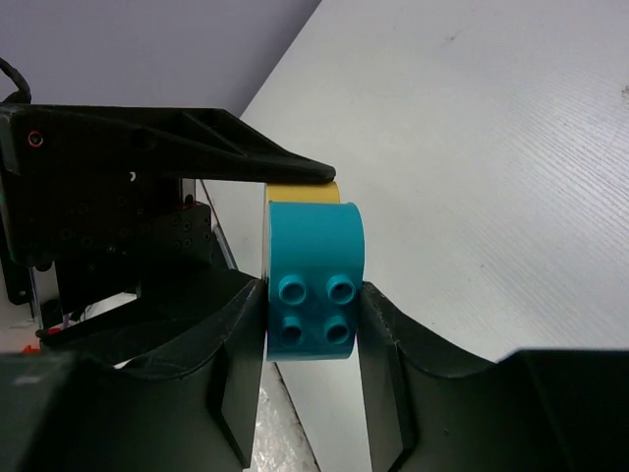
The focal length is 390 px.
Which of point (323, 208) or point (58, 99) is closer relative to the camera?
point (323, 208)

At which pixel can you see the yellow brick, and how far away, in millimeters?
[303, 193], 163 millimeters

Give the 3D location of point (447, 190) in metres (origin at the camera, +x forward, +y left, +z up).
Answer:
(0.386, -0.136, 0.044)

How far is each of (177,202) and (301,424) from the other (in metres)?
0.326

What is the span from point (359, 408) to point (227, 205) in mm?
399

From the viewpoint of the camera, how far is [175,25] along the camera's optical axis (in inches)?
23.93

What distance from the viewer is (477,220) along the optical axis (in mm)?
357

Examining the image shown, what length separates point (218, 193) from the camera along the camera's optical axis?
27.07 inches

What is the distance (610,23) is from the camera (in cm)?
32.5

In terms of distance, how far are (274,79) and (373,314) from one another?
633mm

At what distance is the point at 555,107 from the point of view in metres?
0.336

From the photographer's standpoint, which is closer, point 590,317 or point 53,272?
point 53,272

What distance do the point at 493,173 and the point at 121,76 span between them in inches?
23.00

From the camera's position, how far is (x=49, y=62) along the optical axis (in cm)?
57.4

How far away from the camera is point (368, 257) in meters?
0.431

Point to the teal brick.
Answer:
(314,255)

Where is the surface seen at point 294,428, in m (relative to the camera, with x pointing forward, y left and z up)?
(0.436, 0.019, -0.219)

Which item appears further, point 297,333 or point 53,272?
point 53,272

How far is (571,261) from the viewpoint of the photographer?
0.298 metres
